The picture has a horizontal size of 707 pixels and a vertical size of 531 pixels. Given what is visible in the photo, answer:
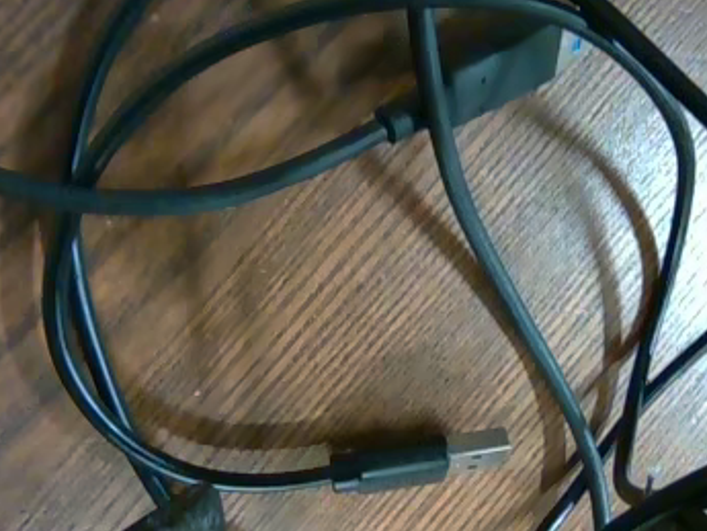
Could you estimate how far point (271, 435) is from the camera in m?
0.130

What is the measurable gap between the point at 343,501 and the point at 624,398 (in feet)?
0.220

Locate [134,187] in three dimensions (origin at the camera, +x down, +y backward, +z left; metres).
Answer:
(-0.013, -0.118, 0.036)

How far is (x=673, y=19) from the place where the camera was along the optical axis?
0.133m

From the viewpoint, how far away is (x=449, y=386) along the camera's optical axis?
0.445 ft

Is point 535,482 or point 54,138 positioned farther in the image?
point 535,482

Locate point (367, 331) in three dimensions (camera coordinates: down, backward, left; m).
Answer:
(0.013, -0.130, -0.003)

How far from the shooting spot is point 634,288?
0.463 feet

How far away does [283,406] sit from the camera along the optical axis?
0.129 metres

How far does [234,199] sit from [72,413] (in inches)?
1.83

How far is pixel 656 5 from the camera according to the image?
0.433 ft

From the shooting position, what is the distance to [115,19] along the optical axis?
0.363ft

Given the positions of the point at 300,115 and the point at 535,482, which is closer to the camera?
the point at 300,115

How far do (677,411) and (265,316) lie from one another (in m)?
0.099

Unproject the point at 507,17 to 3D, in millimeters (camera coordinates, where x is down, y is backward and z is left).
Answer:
(-45, -120, -28)

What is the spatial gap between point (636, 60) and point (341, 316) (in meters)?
0.075

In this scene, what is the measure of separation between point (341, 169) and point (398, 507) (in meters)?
0.070

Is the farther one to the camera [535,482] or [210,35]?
[535,482]

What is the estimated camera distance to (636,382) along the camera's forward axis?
144 mm

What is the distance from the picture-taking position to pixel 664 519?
8.5cm

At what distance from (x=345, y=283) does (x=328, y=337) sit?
0.011 metres
